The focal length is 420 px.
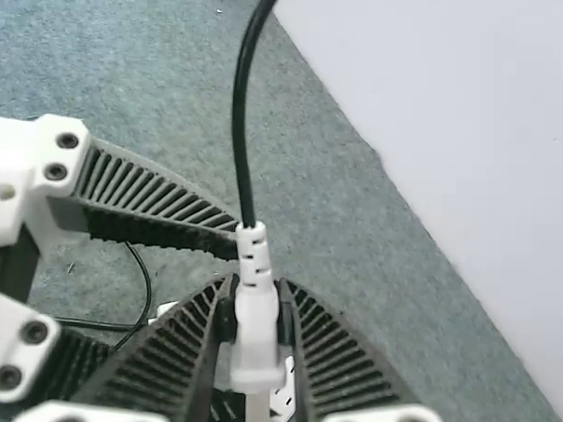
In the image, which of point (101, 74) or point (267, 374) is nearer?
point (267, 374)

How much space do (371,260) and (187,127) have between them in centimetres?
26.0

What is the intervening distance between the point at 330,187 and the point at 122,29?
1.074 feet

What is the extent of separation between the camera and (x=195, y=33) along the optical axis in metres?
0.584

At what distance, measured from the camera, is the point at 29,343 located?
0.331 feet

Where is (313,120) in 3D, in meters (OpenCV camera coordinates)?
(0.045, -0.125, 0.580)

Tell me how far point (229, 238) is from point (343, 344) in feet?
0.176

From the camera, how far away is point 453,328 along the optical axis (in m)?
0.473

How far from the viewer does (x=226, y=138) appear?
19.49 inches

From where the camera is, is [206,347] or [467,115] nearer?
[206,347]

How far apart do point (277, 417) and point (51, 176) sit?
0.893ft

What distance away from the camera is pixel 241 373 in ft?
0.367

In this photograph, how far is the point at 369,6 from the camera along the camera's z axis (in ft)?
1.787

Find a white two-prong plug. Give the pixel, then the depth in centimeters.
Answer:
[256,335], 11.2 centimeters

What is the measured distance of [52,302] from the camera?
32.4cm

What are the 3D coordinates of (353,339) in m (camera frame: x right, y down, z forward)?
(0.017, 0.031, 0.100)

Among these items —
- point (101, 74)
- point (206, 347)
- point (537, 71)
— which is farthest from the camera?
point (101, 74)

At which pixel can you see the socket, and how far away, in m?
[280, 404], 0.328 m

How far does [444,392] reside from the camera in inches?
16.55
